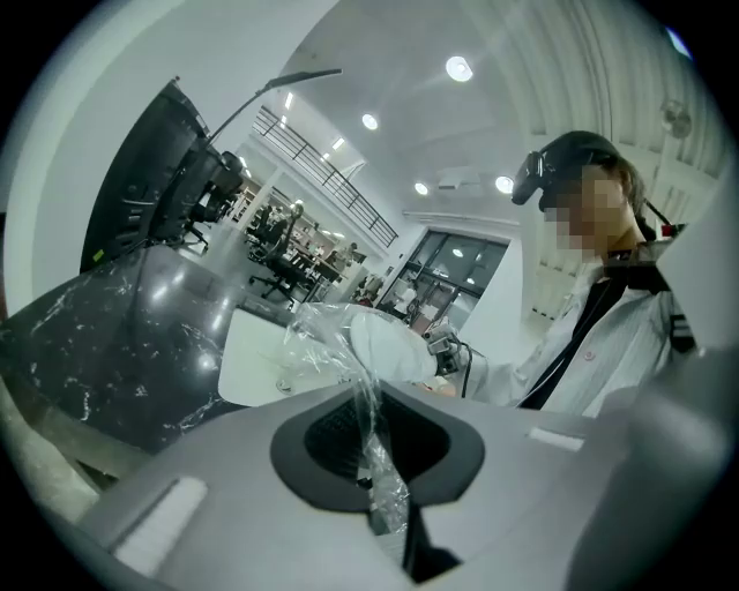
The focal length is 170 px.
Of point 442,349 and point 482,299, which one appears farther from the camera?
point 482,299

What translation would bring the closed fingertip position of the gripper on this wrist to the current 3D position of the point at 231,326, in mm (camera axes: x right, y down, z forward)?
(-304, 14, 207)

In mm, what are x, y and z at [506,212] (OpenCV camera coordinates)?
(4258, -2556, 4311)

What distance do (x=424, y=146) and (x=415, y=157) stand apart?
610mm

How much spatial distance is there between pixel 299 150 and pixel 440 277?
21.045ft

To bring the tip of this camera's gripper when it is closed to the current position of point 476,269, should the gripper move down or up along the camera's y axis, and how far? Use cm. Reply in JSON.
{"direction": "up", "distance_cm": 86.6}

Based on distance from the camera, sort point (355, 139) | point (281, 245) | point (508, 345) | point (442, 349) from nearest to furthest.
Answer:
point (442, 349)
point (281, 245)
point (508, 345)
point (355, 139)

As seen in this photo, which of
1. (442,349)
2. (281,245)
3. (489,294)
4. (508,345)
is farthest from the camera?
(489,294)

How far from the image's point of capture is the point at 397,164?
17.902ft

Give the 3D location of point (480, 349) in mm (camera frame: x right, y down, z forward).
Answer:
(2674, 1298, 3671)

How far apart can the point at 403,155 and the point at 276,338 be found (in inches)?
267.89

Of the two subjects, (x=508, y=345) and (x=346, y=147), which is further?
(x=346, y=147)

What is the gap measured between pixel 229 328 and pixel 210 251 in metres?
2.549

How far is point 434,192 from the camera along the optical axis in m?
5.638

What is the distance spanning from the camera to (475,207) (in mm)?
4996

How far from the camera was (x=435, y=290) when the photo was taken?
568.4 centimetres

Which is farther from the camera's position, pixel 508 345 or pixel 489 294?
pixel 489 294

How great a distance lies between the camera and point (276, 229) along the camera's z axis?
3.804m

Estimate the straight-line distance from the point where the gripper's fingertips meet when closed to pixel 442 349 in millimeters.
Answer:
400

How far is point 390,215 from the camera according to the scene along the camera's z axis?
7241 millimetres

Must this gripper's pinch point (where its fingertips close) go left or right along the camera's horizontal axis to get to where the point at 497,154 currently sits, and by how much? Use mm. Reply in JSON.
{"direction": "right", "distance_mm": 3240}

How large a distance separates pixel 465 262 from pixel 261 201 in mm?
6796

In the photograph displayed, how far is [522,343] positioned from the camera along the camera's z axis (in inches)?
122.69

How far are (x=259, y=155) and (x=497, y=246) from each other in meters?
8.002

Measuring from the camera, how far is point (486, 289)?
4.141m

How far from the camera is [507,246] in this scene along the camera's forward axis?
4.503 m

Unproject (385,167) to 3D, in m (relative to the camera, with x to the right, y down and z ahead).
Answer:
(0.617, -4.920, 5.863)
